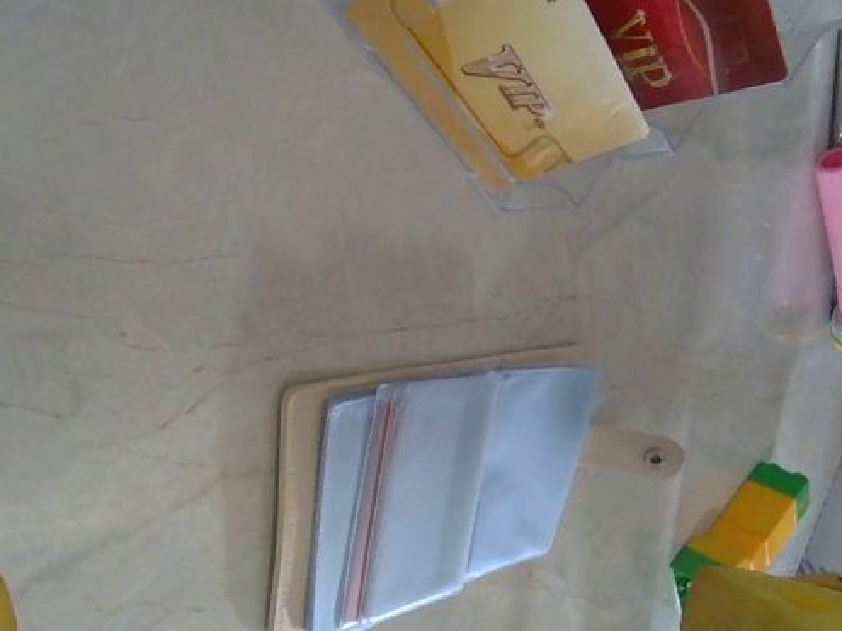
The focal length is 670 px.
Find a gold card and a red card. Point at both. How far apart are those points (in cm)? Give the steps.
Gold card: at (492, 38), depth ≈ 18.2 cm
Red card: at (681, 11), depth ≈ 18.1 cm
Offset across the image ≈ 5.2 cm
Depth offset = 18.2 − 18.1 = 0.1 cm
Distance = √(offset across the image² + depth offset²) = √(5.2² + 0.1²) = 5.2 cm
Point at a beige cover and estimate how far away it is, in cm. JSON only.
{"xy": [620, 449], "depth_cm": 31.8}
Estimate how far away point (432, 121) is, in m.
0.213
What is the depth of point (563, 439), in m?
0.296
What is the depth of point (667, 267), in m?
0.326
